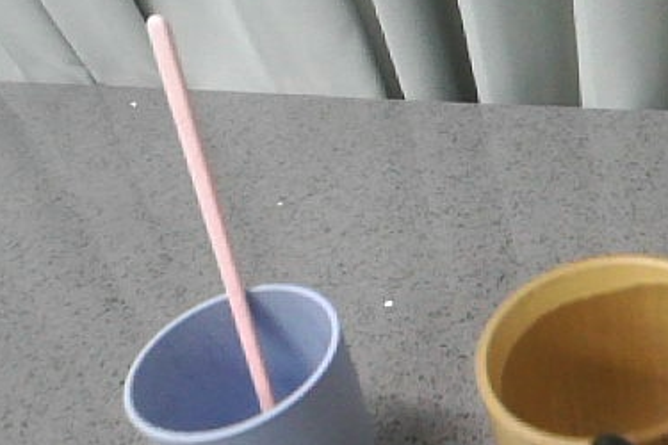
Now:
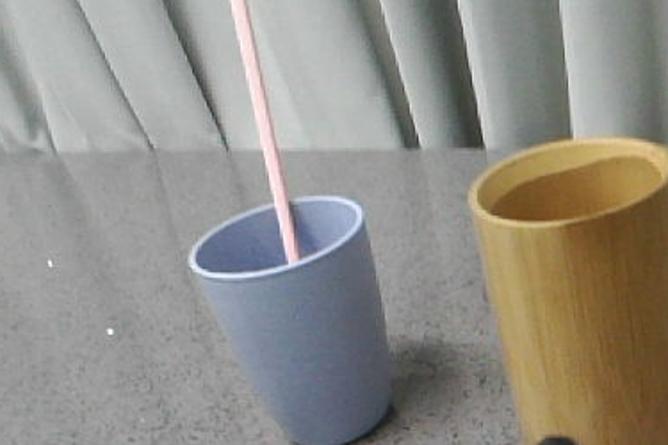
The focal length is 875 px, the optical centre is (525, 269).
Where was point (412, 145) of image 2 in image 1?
[394, 94]
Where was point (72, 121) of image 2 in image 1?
[3, 49]
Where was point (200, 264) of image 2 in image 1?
[139, 397]
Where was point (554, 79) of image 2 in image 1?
[560, 21]
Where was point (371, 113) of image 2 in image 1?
[346, 56]
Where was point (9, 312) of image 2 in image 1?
out of view
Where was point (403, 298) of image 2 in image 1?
[392, 334]
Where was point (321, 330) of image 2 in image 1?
out of view
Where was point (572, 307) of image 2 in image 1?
out of view
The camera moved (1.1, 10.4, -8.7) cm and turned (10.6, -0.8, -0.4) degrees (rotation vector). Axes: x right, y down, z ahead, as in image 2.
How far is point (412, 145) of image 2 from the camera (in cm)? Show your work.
Same point in image 1: (394, 94)
Lens distortion: small
With the camera's turn undone = (394, 94) rotated by (-10.6, 0.8, 0.4) degrees = (410, 257)
Disparity in y = 257 − 145 = 112 px
Pixels from centre = 257 − 269 = -12 px
Depth = (focal length × move down − pixels from centre × move ahead) ÷ disparity = (875 × 10.4 − (-12) × (-8.7)) ÷ 112 = (9100 − 104.4) ÷ 112 = 8995.6 ÷ 112 = 80.3 cm
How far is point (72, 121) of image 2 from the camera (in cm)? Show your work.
Same point in image 1: (3, 49)
Lens distortion: small
With the camera's turn undone = (3, 49) rotated by (-10.6, 0.8, 0.4) degrees = (35, 213)
Disparity in y = 213 − 121 = 92 px
Pixels from centre = 213 − 269 = -56 px
Depth = (focal length × move down − pixels from centre × move ahead) ÷ disparity = (875 × 10.4 − (-56) × (-8.7)) ÷ 92 = (9100 − 487.2) ÷ 92 = 8612.8 ÷ 92 = 93.6 cm
